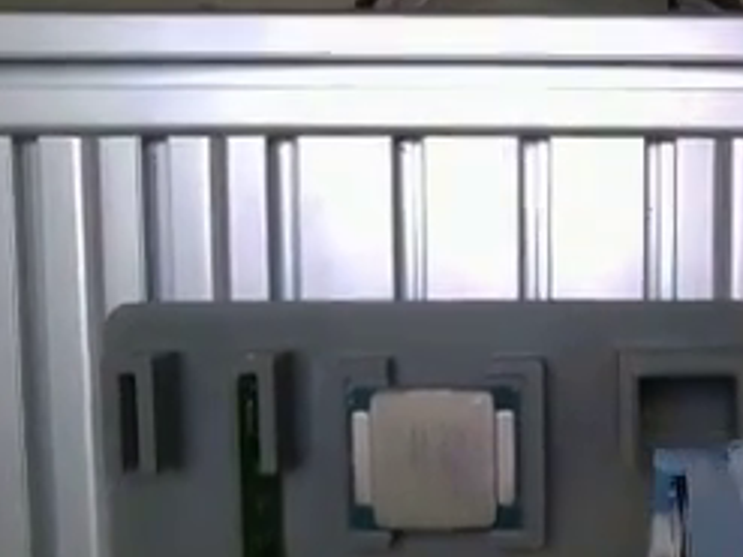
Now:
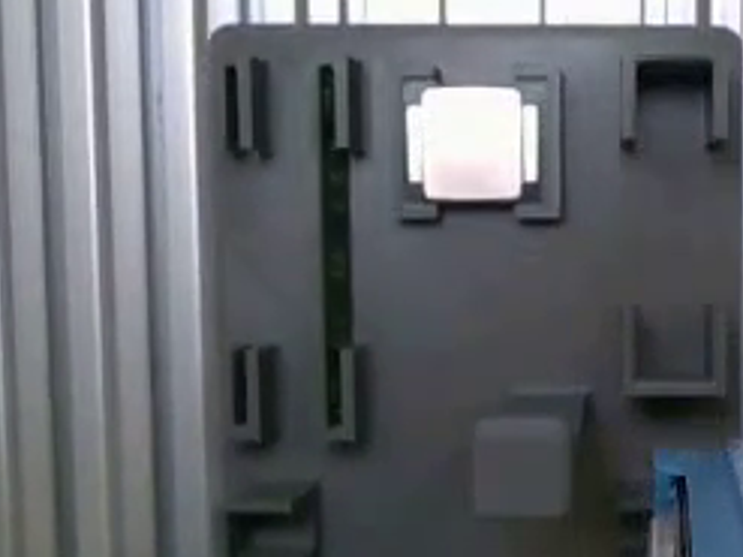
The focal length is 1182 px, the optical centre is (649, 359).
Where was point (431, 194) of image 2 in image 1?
[383, 520]
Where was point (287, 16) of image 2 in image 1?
[203, 292]
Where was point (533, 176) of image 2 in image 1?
[511, 497]
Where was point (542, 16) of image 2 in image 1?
[522, 289]
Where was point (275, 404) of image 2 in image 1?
out of view
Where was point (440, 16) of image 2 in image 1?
[396, 289]
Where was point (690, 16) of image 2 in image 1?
[705, 288]
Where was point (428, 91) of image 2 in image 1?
[378, 395]
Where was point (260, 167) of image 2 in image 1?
[170, 484]
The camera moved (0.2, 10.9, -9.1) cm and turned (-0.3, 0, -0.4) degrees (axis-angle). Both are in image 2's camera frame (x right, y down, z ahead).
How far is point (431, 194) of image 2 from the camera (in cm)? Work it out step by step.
Match in image 1: (383, 520)
Lens distortion: small
With the camera's turn undone = (383, 520) rotated by (0.3, 0, 0.4) degrees = (382, 512)
Parallax in y = 512 - 194 = 318 px
Pixels from centre = 512 - 359 = 153 px
Depth = (focal length * move down - pixels from centre * move ahead) / parallax = (1182 * 10.9 - 153 * (-9.1)) / 318 = (12883.8 - (-1392.3)) / 318 = 14276.1 / 318 = 44.9 cm
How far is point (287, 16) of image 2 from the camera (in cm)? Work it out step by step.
Match in image 1: (203, 292)
Lens distortion: small
With the camera's turn undone = (203, 292) rotated by (0.3, 0, 0.4) degrees = (203, 283)
Parallax in y = 283 - 16 = 267 px
Pixels from centre = 283 - 359 = -76 px
Depth = (focal length * move down - pixels from centre * move ahead) / parallax = (1182 * 10.9 - (-76) * (-9.1)) / 267 = (12883.8 - 691.6) / 267 = 12192.2 / 267 = 45.7 cm
